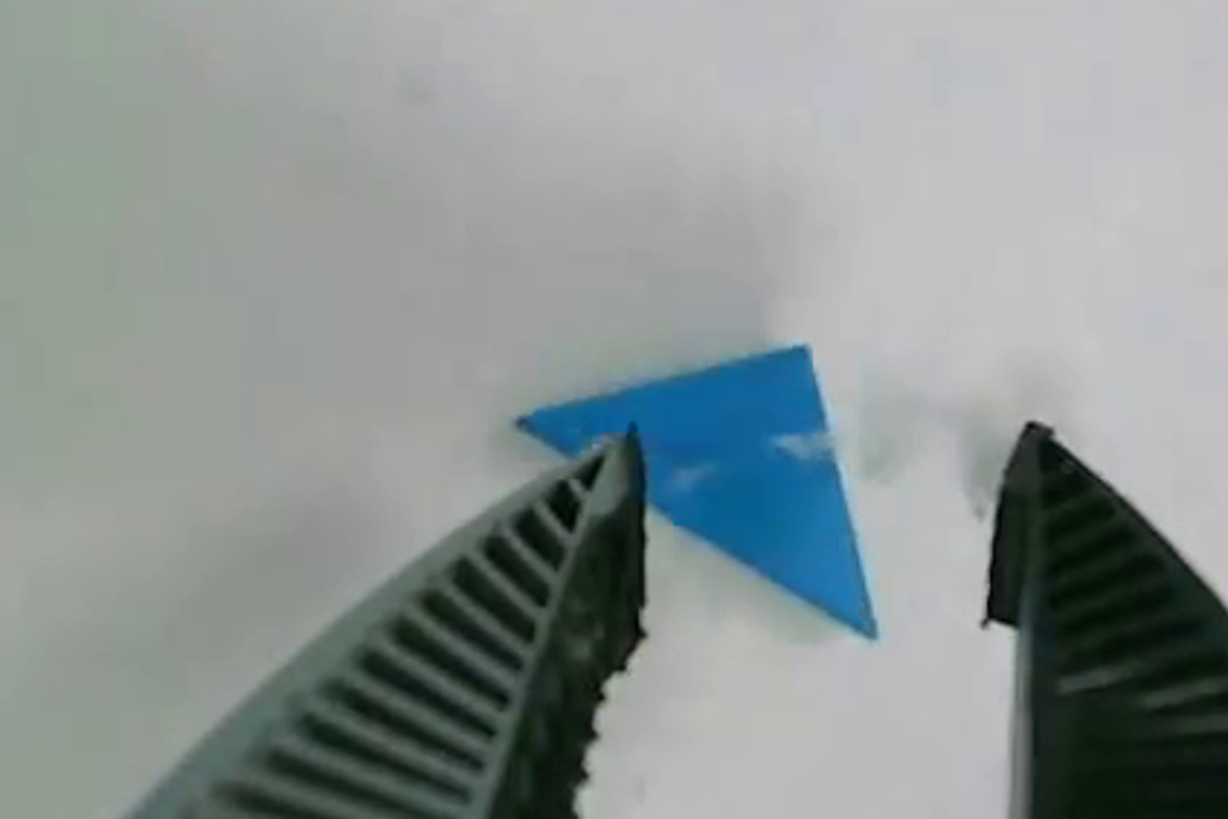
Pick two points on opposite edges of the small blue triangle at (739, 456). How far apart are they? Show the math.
Real span ≈ 2.4 cm
Opposite edges: (695, 531), (806, 346)
Span in pixels = √((806 − 695)² + (531 − 346)²) = 216 px
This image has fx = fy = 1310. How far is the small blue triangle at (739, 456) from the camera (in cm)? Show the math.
Distance from the camera = focal length × real span / span in pixels = 1310 × 2.4 / 216 = 14.6 cm
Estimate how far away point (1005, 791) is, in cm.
15.2
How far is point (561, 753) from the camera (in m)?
0.097
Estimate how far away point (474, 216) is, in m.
0.149
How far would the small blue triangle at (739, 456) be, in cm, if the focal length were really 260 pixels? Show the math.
Distance from the camera = focal length × real span / span in pixels = 260 × 2.4 / 216 = 2.9 cm
